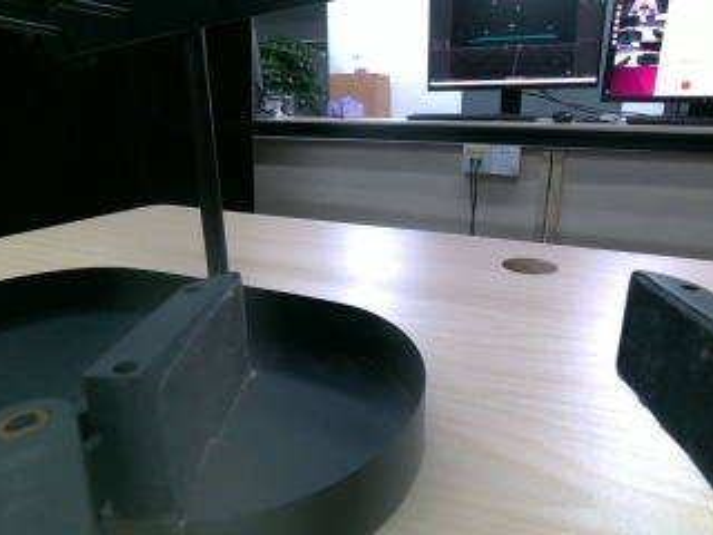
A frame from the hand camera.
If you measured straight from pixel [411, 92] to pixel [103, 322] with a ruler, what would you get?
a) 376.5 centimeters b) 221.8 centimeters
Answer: b)
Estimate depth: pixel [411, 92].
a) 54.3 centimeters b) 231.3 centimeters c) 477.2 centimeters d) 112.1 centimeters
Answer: b)
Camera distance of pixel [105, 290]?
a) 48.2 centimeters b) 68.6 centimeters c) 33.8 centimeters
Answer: c)
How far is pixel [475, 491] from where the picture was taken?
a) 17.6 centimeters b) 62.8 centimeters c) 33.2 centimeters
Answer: a)
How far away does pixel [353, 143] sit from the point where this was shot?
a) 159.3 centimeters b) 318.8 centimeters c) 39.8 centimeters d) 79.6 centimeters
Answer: a)
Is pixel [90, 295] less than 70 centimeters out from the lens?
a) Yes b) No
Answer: a)
